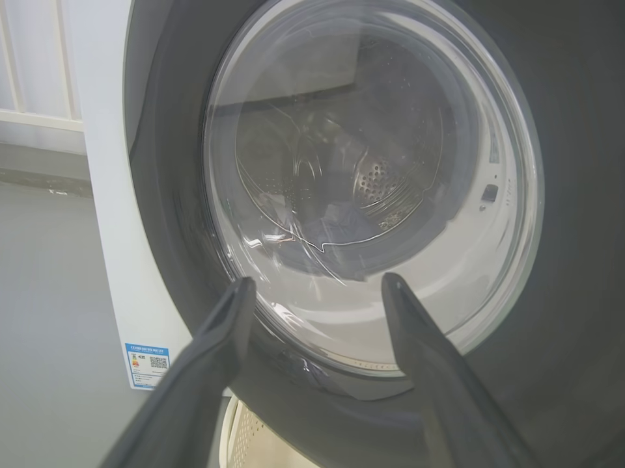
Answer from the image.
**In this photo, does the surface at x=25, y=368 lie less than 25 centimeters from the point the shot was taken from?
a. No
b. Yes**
a

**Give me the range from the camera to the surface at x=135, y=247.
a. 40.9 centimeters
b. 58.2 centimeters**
a

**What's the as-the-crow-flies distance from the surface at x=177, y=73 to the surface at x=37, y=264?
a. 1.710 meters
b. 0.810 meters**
b

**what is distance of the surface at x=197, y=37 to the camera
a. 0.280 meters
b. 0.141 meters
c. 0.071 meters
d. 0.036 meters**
a

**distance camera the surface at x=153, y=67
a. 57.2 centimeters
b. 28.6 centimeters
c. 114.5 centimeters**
b

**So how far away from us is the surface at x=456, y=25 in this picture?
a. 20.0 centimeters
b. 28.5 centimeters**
b

